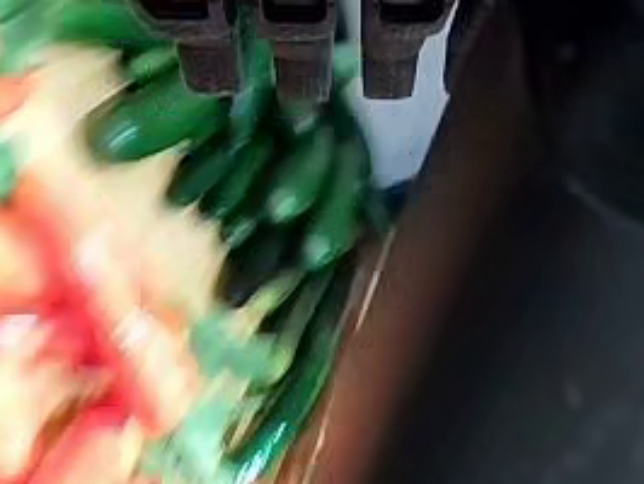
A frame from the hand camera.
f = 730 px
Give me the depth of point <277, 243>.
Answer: 59.1 cm
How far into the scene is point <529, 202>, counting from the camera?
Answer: 5.4 cm
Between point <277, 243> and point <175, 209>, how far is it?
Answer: 10.1 cm
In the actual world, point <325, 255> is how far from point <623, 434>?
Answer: 54.2 cm
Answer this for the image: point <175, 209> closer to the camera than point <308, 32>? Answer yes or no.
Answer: no
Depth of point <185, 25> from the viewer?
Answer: 12.4 cm
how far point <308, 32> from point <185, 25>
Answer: 2.1 cm
